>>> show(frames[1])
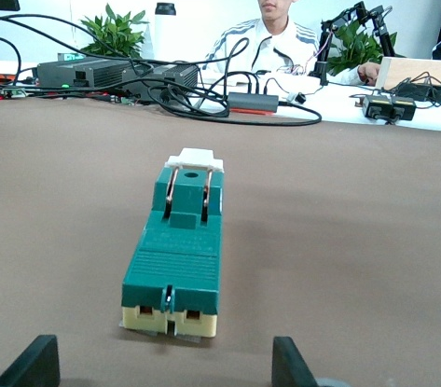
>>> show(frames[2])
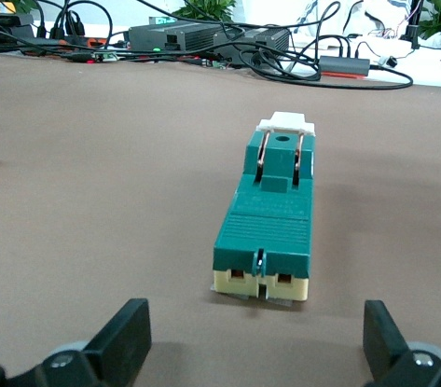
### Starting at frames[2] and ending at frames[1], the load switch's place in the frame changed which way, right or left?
left

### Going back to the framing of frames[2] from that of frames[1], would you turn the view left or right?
left

